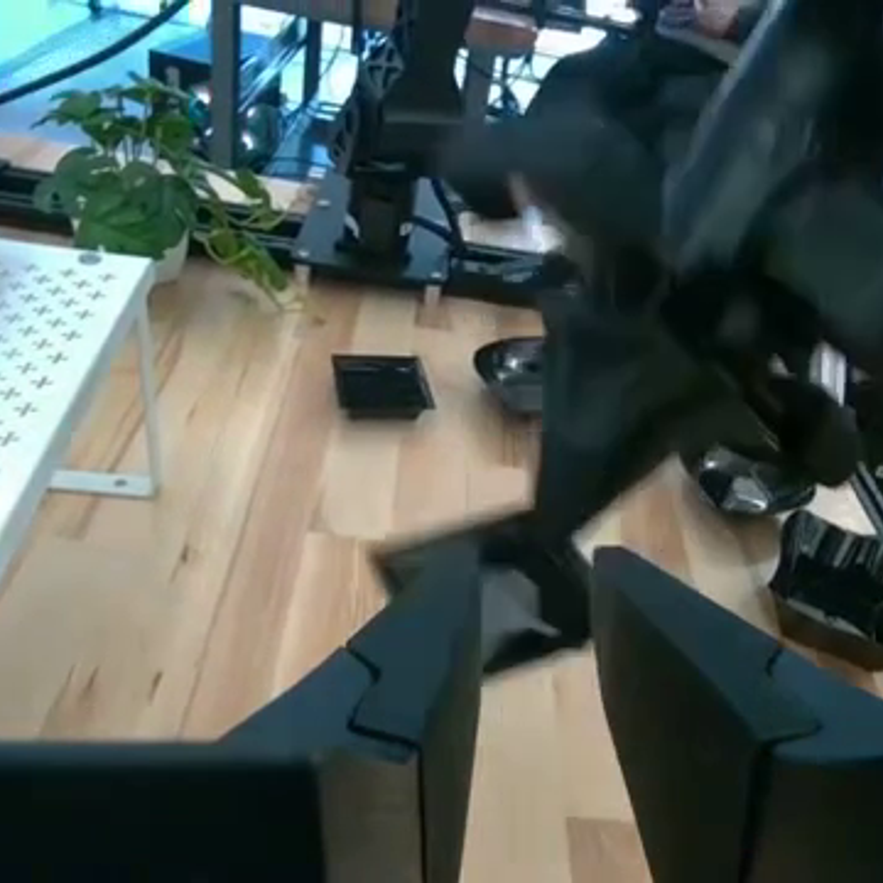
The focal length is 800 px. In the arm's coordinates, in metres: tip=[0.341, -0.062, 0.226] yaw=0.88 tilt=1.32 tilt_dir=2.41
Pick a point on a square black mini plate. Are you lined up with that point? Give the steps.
Square black mini plate: pixel (378, 381)
Where the gripper would land if it went straight down: below the image
Offset right in the image ≈ -0.046 m
Offset up in the image ≈ 0.384 m
Image right, in the arm's axes = (cos(yaw), sin(yaw)) = (cos(0.88), sin(0.88)) = (0.637, 0.771)
Image up, in the arm's axes = (-sin(yaw), cos(yaw)) = (-0.771, 0.637)
Move = offset right · image right + offset up · image up = -0.046 · (0.637, 0.771) + 0.384 · (-0.771, 0.637) = (-0.325, 0.209) m
Target = tip + move = (0.341, -0.062) + (-0.325, 0.209) = (0.016, 0.147) m
Distance to move = √((-0.325)² + 0.209²) = 0.386 m
Lined up (within 0.02 m)? 0.386 ≥ 0.02, so no
